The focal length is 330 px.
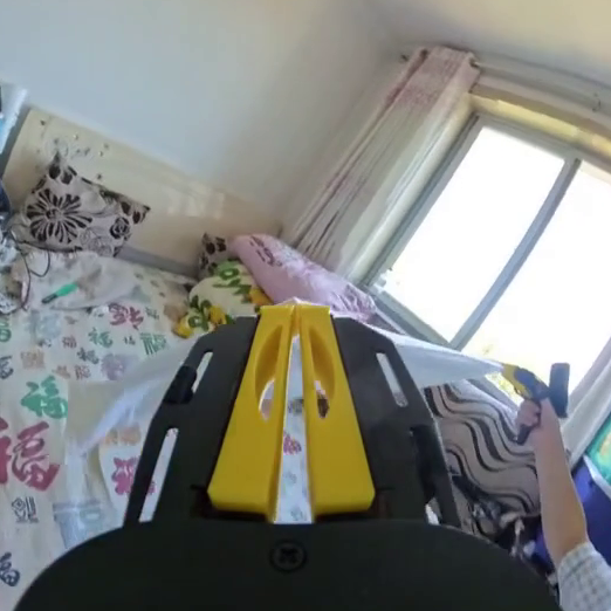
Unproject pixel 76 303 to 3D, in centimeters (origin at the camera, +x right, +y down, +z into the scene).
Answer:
(-146.7, -0.4, 180.7)

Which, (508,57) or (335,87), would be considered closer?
(508,57)

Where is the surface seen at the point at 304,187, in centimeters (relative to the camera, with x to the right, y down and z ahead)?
(-0.5, -131.8, 355.5)

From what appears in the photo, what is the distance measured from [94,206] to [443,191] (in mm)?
3132

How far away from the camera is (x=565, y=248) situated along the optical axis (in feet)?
7.03

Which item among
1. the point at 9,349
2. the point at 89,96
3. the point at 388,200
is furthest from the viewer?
the point at 388,200

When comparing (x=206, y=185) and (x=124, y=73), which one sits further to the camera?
(x=206, y=185)

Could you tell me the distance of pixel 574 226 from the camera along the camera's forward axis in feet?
6.92

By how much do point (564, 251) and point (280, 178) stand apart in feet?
9.36

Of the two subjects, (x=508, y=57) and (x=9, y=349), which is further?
(x=508, y=57)

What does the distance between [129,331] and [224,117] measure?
2.11 metres

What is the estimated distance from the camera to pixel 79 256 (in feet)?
6.65

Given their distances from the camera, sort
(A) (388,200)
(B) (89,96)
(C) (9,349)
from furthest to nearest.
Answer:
(A) (388,200) → (B) (89,96) → (C) (9,349)

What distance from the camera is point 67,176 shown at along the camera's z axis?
1.98 meters

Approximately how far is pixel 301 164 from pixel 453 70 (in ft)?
6.20

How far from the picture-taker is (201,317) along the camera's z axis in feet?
7.96

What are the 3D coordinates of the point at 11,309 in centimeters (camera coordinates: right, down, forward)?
(-166.7, 3.4, 141.4)

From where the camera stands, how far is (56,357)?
1429 millimetres

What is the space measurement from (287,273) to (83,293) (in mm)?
1482

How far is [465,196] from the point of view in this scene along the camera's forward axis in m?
2.83

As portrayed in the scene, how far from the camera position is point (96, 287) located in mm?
2006

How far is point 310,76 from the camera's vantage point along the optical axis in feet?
9.45

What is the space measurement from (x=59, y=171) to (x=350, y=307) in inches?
96.97
